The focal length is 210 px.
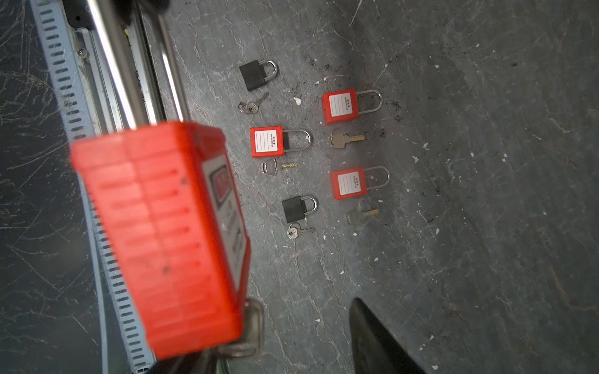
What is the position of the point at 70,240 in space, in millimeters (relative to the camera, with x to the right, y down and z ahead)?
(-312, 73, 306)

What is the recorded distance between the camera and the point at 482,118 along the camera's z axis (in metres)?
0.325

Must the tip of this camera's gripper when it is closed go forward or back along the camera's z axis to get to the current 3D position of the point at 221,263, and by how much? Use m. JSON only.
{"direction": "back", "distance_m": 0.048}

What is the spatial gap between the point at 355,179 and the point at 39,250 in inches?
18.31

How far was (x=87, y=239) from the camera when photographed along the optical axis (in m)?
0.307

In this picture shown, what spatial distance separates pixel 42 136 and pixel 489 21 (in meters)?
0.671

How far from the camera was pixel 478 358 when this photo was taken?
34.4 centimetres

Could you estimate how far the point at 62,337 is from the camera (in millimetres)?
311

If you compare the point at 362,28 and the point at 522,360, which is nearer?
the point at 362,28

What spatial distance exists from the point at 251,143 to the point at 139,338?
322 millimetres

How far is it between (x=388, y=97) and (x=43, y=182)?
1.690ft

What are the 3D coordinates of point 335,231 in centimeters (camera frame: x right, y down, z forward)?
(7.4, 6.4, 32.4)

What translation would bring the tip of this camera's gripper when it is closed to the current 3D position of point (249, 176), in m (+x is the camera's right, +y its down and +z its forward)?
(-0.055, -0.065, 0.220)

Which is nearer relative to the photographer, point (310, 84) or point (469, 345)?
point (310, 84)

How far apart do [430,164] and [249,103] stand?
11.34 inches

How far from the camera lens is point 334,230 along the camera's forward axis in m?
0.324

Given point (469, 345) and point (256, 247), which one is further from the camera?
point (469, 345)

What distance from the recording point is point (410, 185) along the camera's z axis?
32.5 cm

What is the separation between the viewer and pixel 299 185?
31.9 cm

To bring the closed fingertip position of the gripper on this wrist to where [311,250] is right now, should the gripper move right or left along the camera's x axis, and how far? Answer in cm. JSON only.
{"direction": "right", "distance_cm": 3.9}

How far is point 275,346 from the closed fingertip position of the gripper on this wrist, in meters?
0.297

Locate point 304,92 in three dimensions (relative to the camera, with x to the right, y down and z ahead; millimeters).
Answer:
(26, -132, 312)

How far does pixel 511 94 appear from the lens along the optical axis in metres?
0.324

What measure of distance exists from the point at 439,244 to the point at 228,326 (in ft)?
1.258

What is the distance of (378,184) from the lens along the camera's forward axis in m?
0.323
